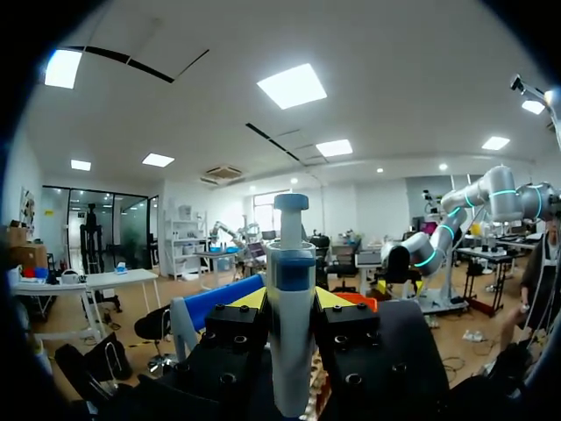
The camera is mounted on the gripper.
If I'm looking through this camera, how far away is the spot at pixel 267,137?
approximately 278.4 cm
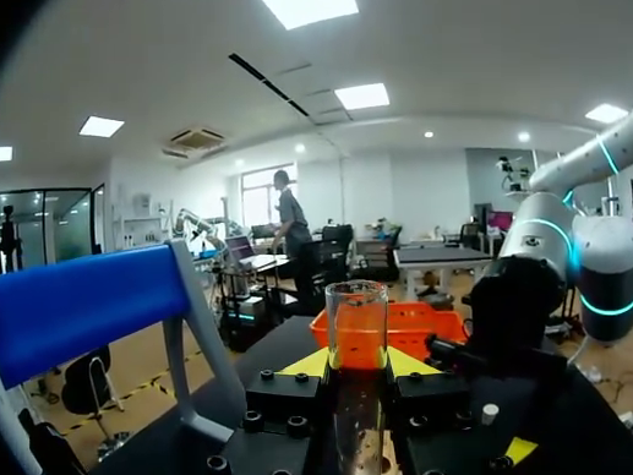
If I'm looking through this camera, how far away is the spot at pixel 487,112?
approximately 288.3 cm
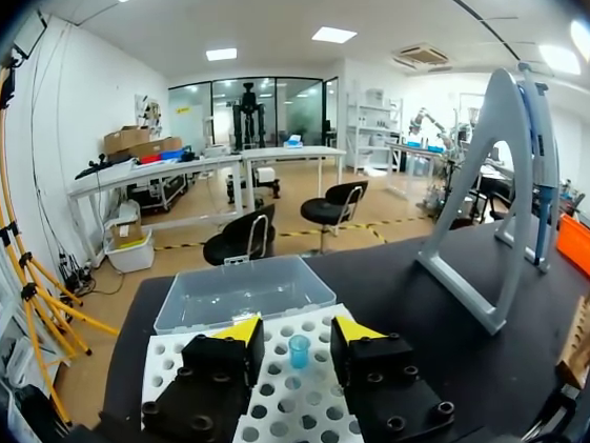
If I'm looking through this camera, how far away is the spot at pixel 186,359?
approximately 6.5 cm
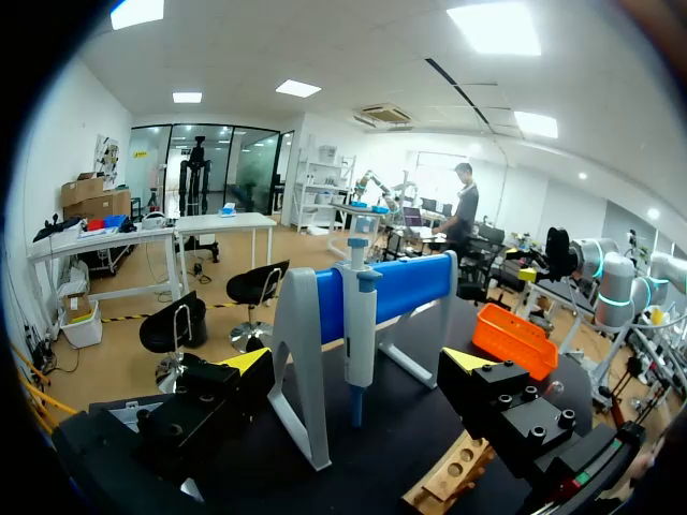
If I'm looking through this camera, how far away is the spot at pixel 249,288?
approximately 124.9 cm
